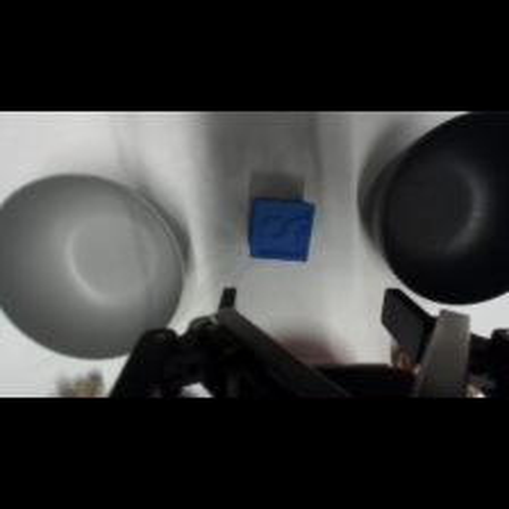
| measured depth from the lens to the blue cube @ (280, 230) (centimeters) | 26 |
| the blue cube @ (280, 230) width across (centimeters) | 5 |
